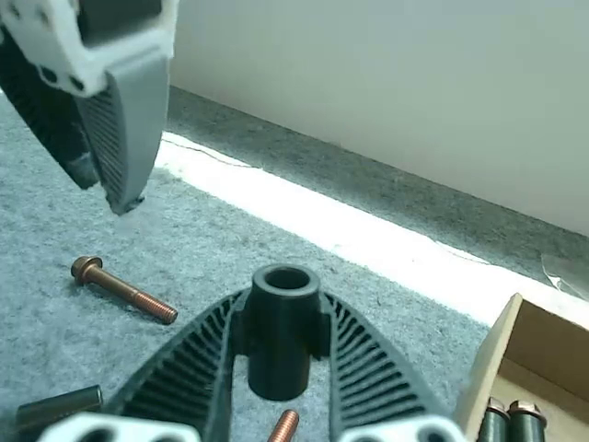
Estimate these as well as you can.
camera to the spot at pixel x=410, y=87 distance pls 43.6 cm
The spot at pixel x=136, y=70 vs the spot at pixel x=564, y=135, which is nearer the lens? the spot at pixel x=136, y=70
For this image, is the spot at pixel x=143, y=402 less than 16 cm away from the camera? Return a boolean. true
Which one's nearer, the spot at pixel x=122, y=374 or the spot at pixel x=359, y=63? the spot at pixel x=122, y=374
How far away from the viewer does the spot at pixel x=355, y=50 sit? 44.4 cm
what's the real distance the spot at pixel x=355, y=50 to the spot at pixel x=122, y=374 37.6 cm
